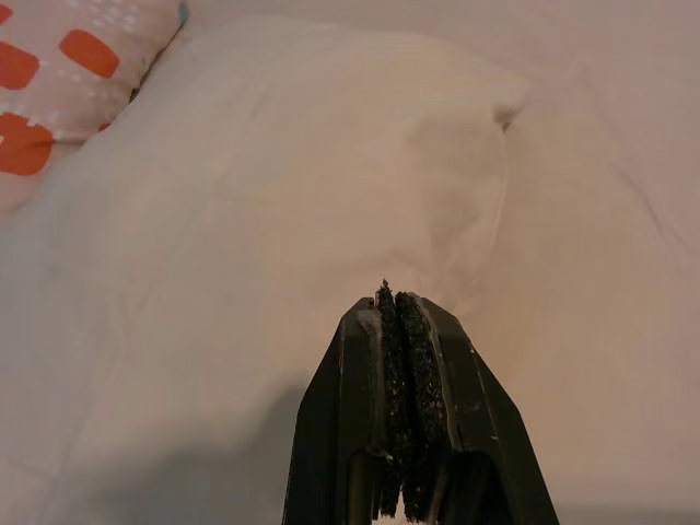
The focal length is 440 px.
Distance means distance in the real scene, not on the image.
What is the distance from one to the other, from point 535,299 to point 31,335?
0.378m

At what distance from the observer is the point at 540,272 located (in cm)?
41.9

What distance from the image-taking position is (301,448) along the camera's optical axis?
2.65 inches

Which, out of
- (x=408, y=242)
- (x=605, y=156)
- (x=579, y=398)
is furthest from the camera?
(x=605, y=156)

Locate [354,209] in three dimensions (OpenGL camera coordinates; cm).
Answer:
(0.3, 2.7, -26.5)

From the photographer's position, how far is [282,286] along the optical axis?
235 mm

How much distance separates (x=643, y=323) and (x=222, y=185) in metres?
0.372

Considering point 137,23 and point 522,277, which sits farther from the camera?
point 137,23

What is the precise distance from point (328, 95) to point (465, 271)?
0.528ft

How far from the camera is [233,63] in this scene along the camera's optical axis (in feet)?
1.148

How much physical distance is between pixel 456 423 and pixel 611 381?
363 millimetres

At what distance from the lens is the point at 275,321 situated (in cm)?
22.5

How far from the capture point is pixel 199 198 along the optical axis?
0.266m

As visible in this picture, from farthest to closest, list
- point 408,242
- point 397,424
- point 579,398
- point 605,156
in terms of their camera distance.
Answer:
1. point 605,156
2. point 579,398
3. point 408,242
4. point 397,424

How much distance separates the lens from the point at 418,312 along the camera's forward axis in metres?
0.092

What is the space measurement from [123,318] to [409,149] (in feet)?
0.664

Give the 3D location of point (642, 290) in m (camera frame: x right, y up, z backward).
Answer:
(0.271, -0.033, -0.407)

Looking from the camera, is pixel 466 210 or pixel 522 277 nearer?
pixel 466 210

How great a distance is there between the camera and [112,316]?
0.752 ft

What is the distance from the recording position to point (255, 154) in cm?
28.6

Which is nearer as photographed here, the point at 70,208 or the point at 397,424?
the point at 397,424

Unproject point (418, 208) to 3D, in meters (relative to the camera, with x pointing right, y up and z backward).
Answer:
(0.044, 0.030, -0.280)

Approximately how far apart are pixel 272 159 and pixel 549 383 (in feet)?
0.924
